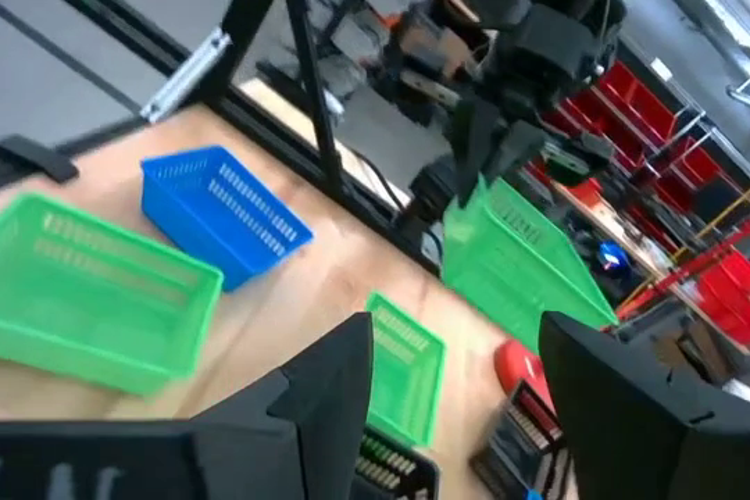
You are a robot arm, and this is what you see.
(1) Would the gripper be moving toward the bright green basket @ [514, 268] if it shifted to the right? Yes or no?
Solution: yes
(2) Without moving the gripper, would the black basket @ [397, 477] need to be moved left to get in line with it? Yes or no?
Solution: no
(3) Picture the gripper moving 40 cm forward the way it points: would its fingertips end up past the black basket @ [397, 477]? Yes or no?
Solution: yes
